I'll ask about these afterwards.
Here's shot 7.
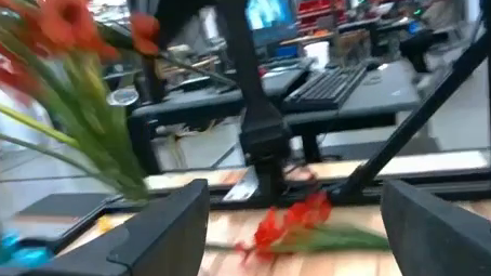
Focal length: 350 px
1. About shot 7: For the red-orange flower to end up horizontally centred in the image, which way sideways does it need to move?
Right
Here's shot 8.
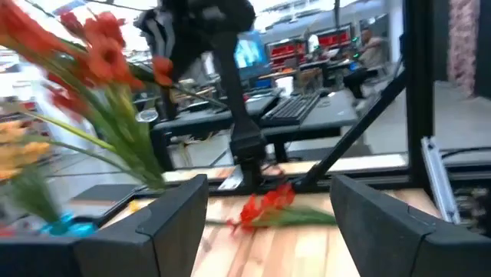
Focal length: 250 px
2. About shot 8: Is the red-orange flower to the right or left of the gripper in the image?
Left
